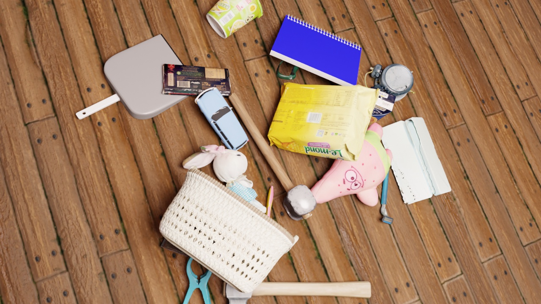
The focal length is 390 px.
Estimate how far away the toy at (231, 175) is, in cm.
83.5
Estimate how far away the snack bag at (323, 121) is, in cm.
83.7
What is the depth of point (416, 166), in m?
0.906
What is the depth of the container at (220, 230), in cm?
73.0
